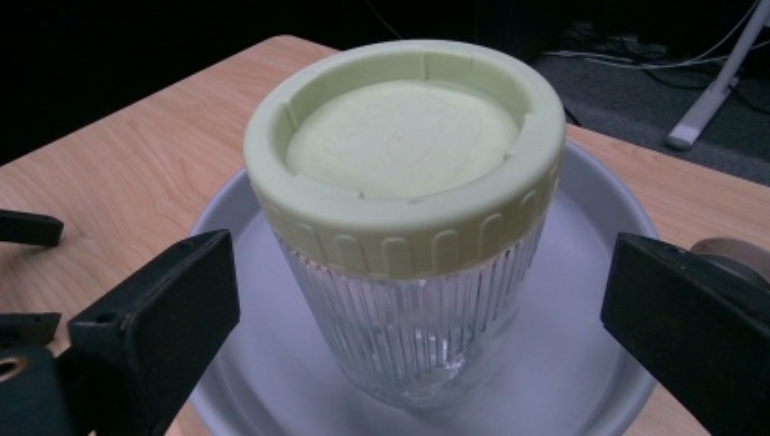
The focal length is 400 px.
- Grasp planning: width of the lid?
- Around 69 millimetres
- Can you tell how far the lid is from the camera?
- Around 104 millimetres
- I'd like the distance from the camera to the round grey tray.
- Around 180 millimetres
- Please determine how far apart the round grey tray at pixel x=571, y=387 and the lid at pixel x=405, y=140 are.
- Around 148 millimetres
